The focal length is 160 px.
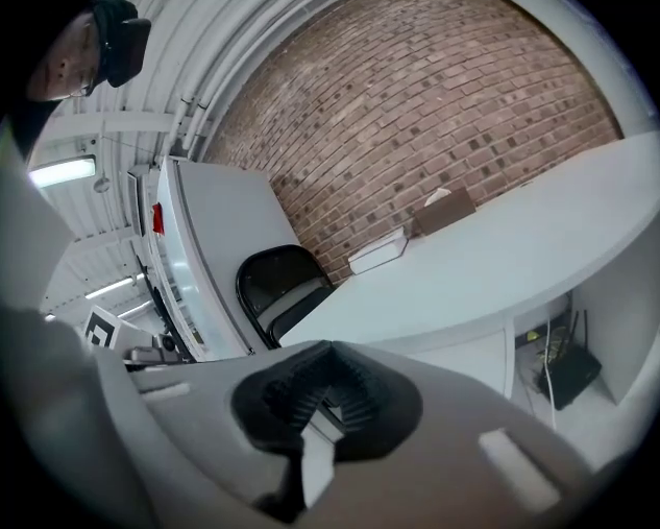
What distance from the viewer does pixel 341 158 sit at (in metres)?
0.68

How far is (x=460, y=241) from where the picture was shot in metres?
0.27

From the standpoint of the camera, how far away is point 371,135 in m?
0.58

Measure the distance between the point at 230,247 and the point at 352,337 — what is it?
0.54 m

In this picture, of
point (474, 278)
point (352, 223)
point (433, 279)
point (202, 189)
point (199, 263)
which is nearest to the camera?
point (474, 278)

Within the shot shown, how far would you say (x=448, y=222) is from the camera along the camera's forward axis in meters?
0.45

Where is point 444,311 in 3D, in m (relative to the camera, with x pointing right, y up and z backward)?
(0.112, -0.046, -0.131)

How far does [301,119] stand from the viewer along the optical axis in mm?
697

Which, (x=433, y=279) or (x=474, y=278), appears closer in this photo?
(x=474, y=278)

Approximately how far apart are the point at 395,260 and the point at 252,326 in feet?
1.59

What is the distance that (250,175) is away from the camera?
746 millimetres

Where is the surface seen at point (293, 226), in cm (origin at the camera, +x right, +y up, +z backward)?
(-22.2, 22.8, -93.0)

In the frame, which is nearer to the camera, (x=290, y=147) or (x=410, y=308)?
(x=410, y=308)

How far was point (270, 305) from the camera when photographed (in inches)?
20.37

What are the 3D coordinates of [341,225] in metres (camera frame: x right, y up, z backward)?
(0.058, 0.196, -0.783)

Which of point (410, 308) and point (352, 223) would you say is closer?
point (410, 308)

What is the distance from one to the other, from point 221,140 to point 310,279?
61.78 inches

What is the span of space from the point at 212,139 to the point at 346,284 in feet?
6.46

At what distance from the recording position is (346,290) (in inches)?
15.95

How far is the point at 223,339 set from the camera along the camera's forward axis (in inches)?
17.37

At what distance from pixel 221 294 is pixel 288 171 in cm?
76.4

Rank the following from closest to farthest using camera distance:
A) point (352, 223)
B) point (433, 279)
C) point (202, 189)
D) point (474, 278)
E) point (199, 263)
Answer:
point (474, 278) → point (433, 279) → point (199, 263) → point (202, 189) → point (352, 223)

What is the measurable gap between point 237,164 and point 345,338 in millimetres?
1448
